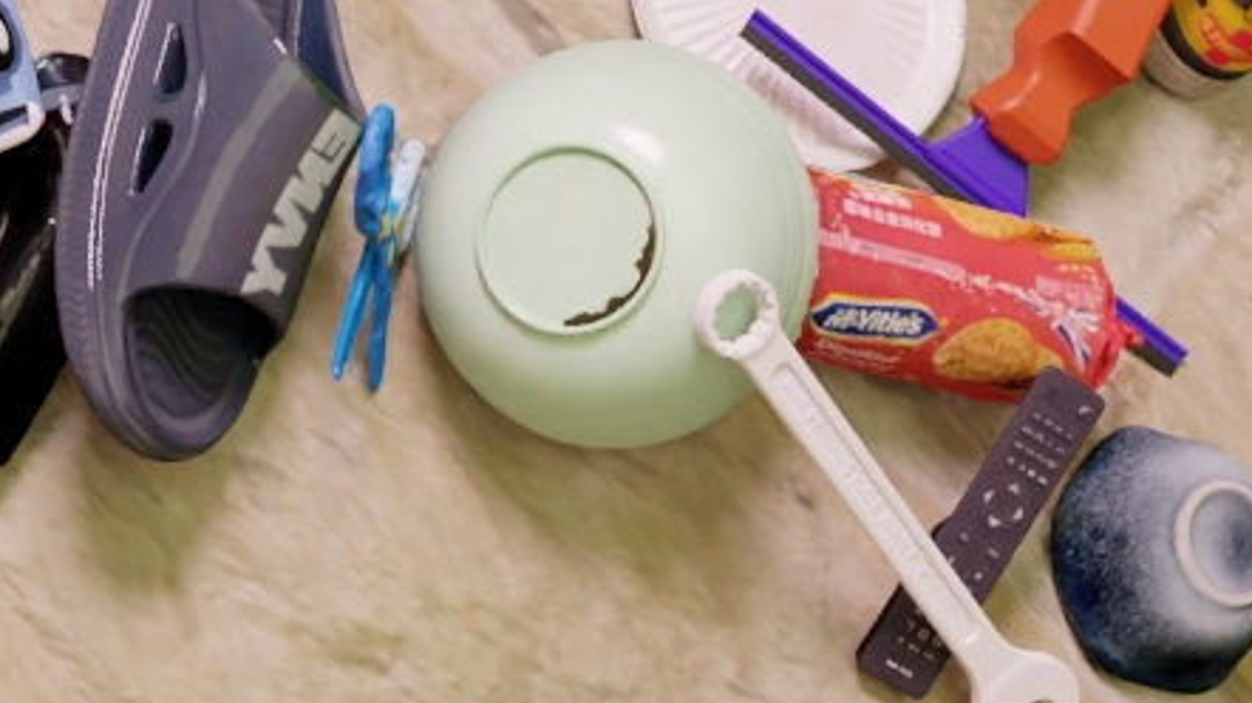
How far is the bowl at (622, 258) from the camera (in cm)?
92.4
